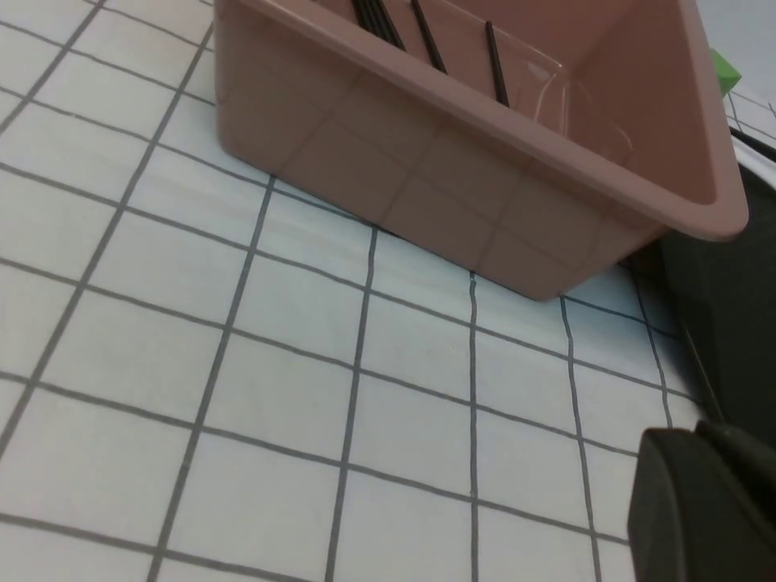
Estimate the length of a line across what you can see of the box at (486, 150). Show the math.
Real size ≈ 21.2 cm
Opposite edges: (226, 150), (732, 150)
Apparent size = 732 - 226 = 506 px
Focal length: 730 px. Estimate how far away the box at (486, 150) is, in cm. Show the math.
Distance = focal length · real size / apparent size = 730 · 21.2 / 506 = 30.6 cm
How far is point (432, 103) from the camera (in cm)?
25.1
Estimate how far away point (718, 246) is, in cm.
43.1
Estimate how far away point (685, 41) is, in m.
0.379
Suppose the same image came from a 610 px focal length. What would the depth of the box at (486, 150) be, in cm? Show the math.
Distance = focal length · real size / apparent size = 610 · 21.2 / 506 = 25.6 cm
